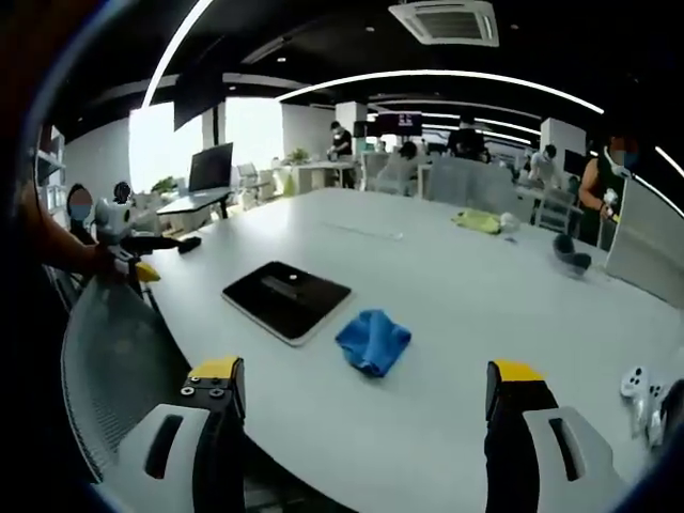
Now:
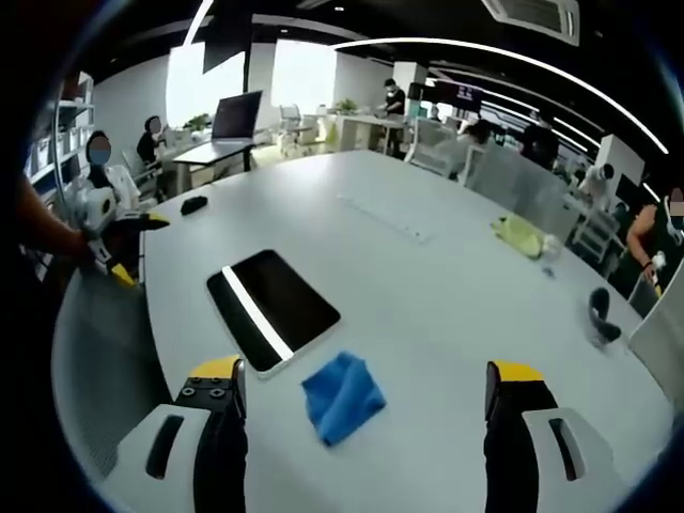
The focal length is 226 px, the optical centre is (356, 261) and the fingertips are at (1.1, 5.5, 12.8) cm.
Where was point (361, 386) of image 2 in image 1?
[386, 326]
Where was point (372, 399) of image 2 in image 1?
[398, 330]
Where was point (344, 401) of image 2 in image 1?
[377, 337]
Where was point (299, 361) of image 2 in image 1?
[327, 327]
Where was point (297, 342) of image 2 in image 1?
[320, 314]
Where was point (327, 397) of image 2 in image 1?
[361, 342]
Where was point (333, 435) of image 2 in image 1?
[379, 362]
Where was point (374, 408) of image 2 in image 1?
[403, 339]
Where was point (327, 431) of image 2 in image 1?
[373, 359]
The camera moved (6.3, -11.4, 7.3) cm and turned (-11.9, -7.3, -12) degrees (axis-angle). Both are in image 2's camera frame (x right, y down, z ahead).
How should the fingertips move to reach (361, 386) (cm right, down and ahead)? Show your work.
Same point in image 1: (386, 326)
Lens distortion: too large to triangulate
Depth ≈ 24.2 cm
Right of the camera ≈ 0.6 cm
Down from the camera ≈ 15.1 cm
Offset = (right, down, depth) - fingertips = (0.6, 15.1, 24.2) - (1.1, 5.5, 12.8) = (-0.5, 9.6, 11.4) cm
Would the fingertips close on that exact spot? no
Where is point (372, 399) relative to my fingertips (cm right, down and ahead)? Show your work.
Same point in image 1: (398, 330)
Lens distortion: too large to triangulate
Depth ≈ 23.2 cm
Right of the camera ≈ 1.9 cm
Down from the camera ≈ 16.4 cm
Offset = (right, down, depth) - fingertips = (1.9, 16.4, 23.2) - (1.1, 5.5, 12.8) = (0.8, 10.9, 10.4) cm
Would the fingertips close on that exact spot? no
